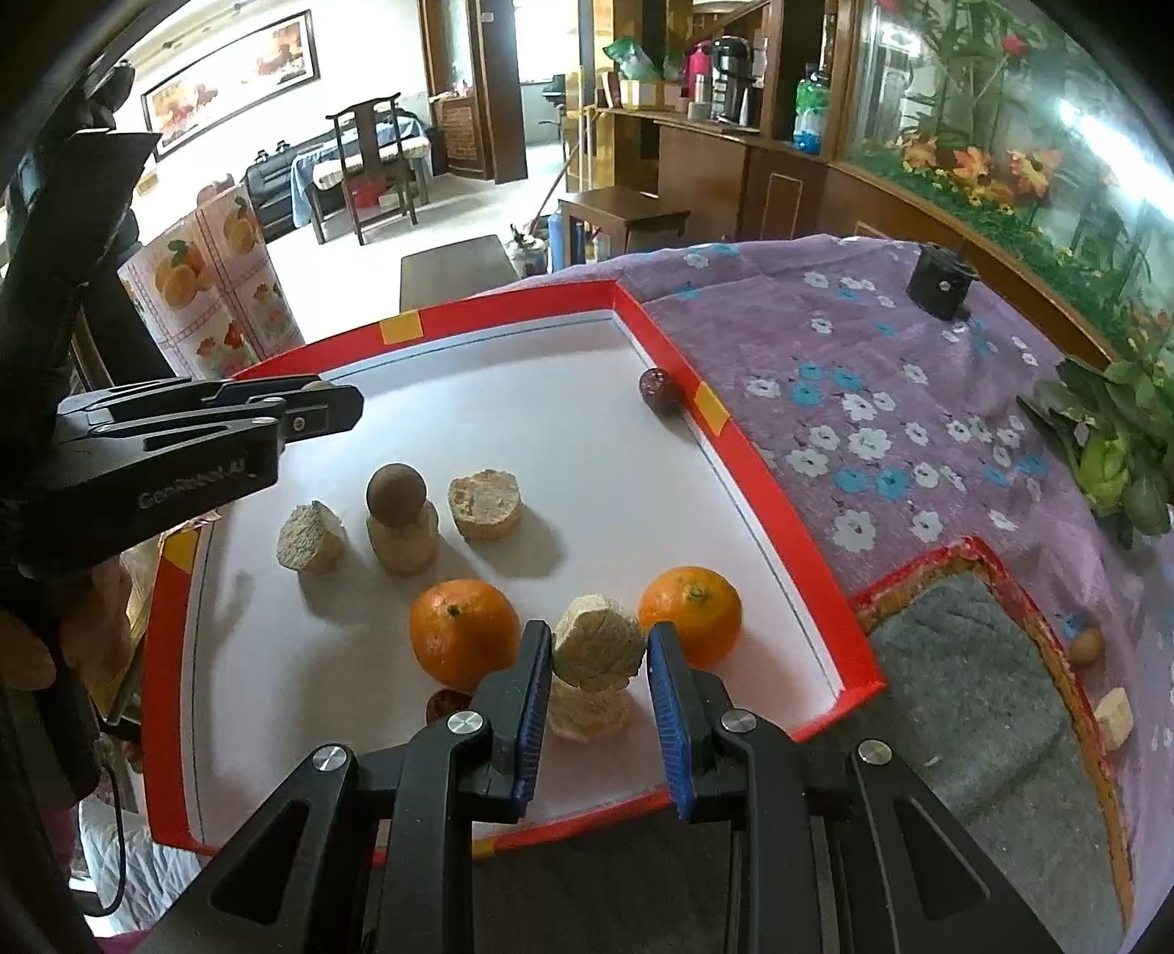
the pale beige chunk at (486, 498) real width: 2.7 cm.
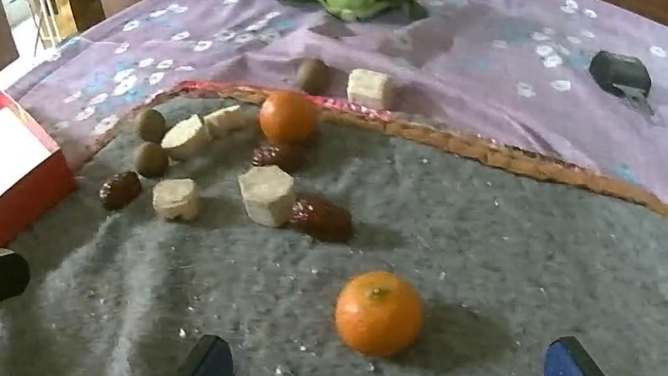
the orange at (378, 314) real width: 3.4 cm.
